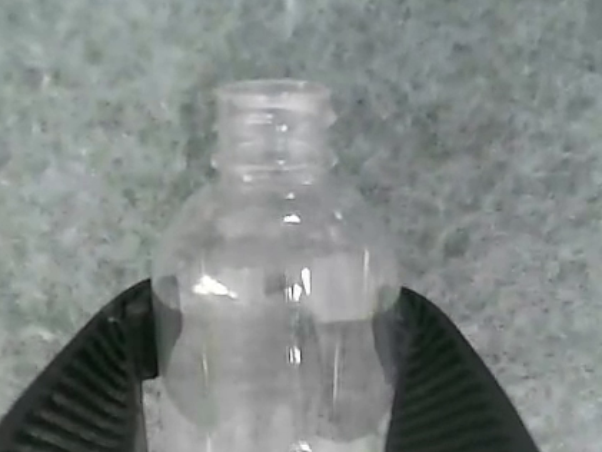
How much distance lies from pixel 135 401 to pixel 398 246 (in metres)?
0.058

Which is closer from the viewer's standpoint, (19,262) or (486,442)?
(486,442)

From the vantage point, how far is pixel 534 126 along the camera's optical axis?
0.123 m

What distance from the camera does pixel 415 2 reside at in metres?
0.115

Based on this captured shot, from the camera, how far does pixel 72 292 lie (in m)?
0.132

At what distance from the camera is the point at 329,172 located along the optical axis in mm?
120

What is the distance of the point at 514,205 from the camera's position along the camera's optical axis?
0.129 meters

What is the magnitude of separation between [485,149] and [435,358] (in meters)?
0.042

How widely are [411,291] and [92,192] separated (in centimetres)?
6.6

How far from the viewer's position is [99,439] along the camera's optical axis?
91 millimetres

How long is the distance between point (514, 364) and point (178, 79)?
9.2 centimetres

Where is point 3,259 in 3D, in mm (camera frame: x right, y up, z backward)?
(-59, -7, -130)

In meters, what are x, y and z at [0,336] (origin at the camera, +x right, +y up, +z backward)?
(-0.062, -0.023, -0.135)

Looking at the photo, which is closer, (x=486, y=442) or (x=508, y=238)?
(x=486, y=442)

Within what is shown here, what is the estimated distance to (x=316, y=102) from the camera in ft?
0.393

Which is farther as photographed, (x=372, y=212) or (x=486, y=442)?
(x=372, y=212)

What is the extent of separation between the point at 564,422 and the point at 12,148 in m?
0.130

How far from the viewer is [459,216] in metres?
0.129

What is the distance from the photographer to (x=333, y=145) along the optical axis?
0.122 meters

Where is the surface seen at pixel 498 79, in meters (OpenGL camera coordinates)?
(0.037, 0.028, -0.120)
